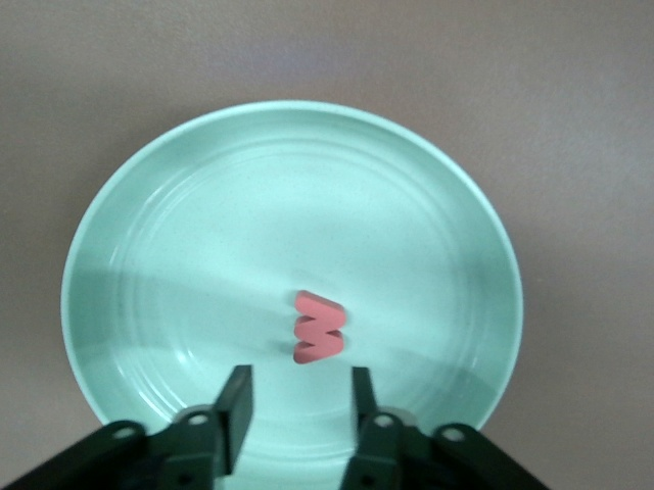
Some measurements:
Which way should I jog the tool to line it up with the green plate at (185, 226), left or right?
left

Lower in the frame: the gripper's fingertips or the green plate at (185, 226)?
the gripper's fingertips

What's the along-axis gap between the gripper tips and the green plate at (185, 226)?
approximately 0.019 m

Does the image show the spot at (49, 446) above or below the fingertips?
below

